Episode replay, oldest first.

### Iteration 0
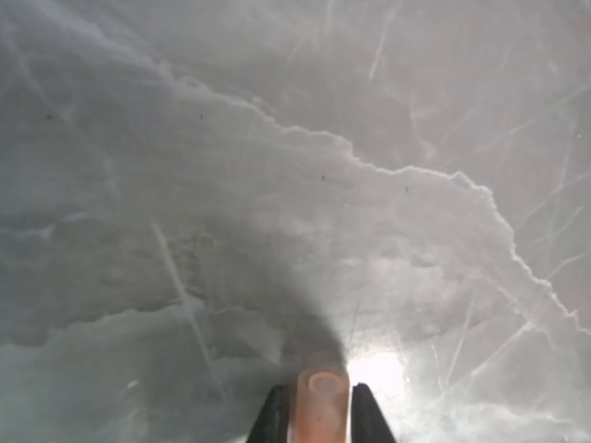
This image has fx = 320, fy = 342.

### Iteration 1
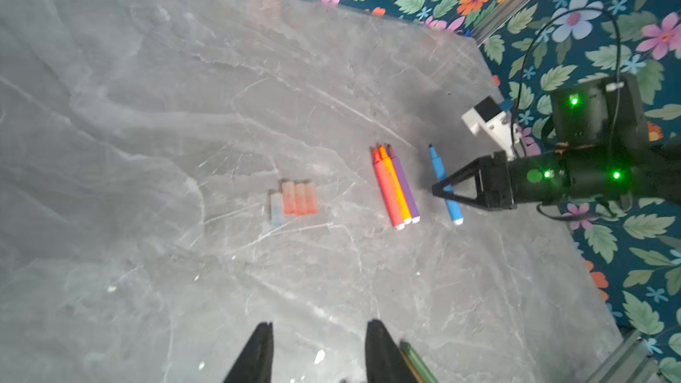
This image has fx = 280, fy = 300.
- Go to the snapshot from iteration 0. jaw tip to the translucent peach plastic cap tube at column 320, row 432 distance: 0.006 meters.
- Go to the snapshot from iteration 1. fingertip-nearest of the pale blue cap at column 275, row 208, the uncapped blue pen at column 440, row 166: The pale blue cap.
